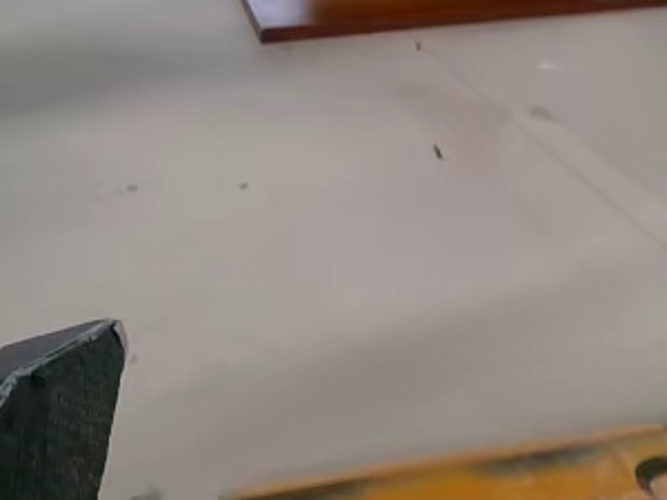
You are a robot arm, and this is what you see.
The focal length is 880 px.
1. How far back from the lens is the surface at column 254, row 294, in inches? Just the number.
11.5
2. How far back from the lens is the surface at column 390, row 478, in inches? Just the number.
8.6
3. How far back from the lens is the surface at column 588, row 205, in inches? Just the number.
13.2
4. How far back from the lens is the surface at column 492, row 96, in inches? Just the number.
15.6
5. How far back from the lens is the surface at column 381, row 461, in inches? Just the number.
9.7
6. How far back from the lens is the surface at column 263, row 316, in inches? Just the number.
11.2
